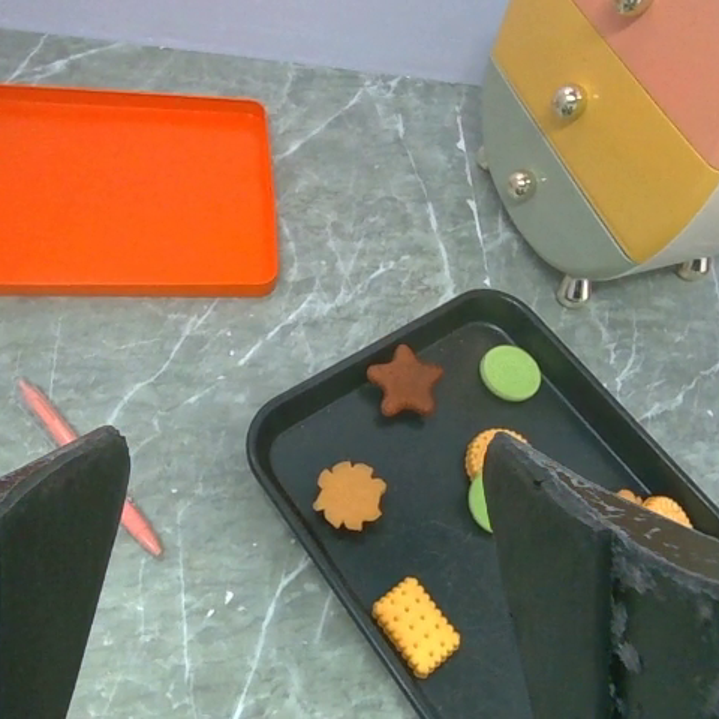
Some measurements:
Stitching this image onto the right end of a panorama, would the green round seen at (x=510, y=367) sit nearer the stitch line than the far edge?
no

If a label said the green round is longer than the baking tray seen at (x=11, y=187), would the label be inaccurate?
yes

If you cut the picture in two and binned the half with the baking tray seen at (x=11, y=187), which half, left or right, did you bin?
left

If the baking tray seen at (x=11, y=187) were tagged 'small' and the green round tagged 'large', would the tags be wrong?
yes

